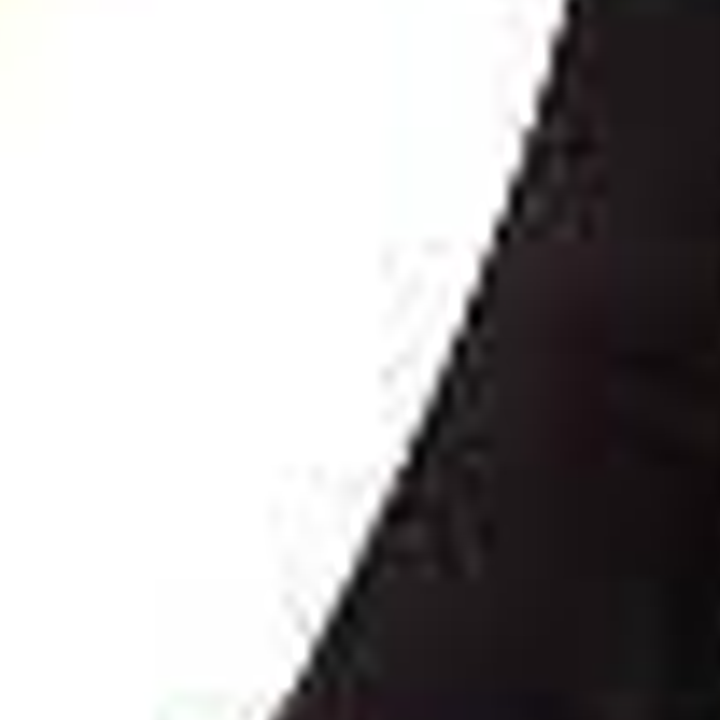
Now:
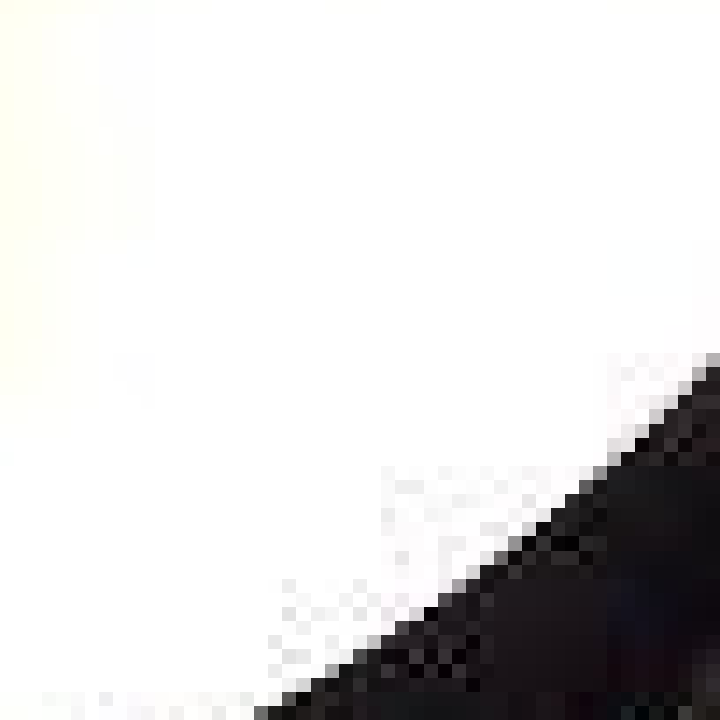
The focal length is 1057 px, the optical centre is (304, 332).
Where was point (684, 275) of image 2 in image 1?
[216, 376]
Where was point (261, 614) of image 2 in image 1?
out of view
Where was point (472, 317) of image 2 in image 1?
out of view
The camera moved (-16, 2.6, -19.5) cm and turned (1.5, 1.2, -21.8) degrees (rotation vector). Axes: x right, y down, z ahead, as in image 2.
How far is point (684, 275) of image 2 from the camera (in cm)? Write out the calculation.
Match in image 1: (216, 376)
Lens distortion: too large to triangulate
Depth ≈ 37.4 cm
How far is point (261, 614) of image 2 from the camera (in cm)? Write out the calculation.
Match in image 1: out of view, so can't triangulate
Depth ≈ 34.1 cm
